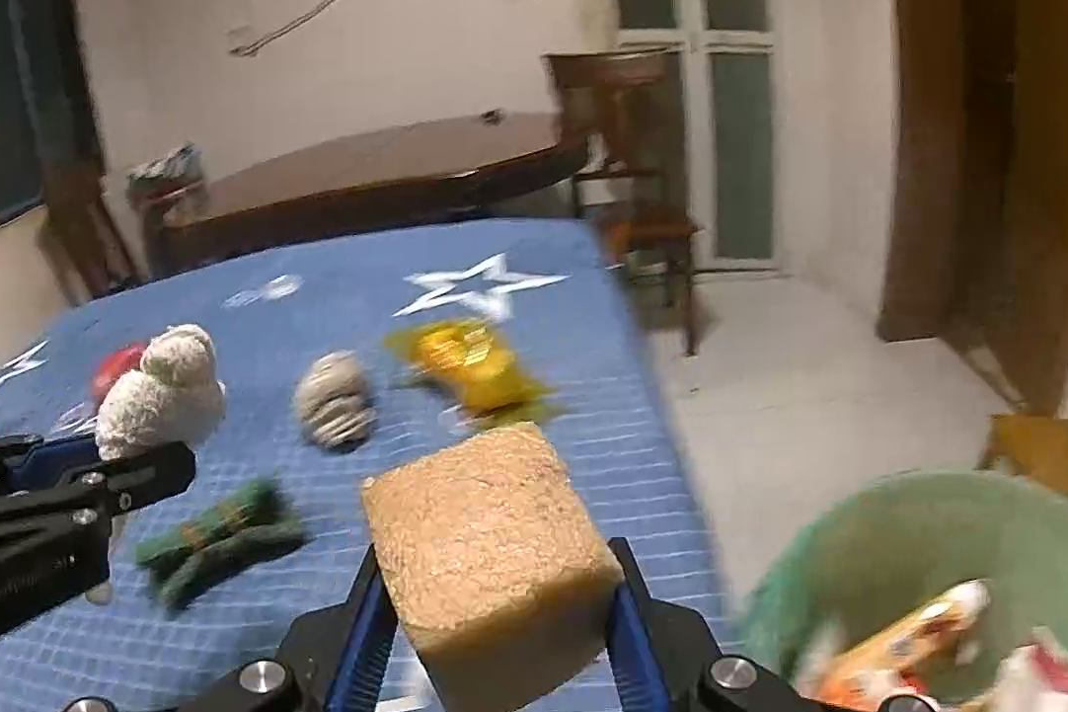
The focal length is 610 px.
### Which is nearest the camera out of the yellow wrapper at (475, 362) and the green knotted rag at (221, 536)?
green knotted rag

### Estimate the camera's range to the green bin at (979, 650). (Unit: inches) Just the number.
10.5

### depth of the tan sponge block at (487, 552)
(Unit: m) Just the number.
0.103

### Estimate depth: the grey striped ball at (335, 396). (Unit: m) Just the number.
0.355

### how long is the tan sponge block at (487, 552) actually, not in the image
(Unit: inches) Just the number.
2.2

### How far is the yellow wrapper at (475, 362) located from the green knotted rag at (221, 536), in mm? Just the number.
176

